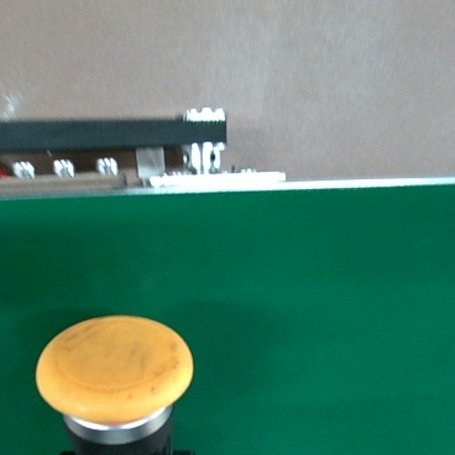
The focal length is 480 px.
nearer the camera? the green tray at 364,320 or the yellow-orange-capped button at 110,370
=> yellow-orange-capped button
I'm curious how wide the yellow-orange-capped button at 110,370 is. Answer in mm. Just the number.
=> 40
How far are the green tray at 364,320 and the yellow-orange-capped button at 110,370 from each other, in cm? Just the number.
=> 10.5
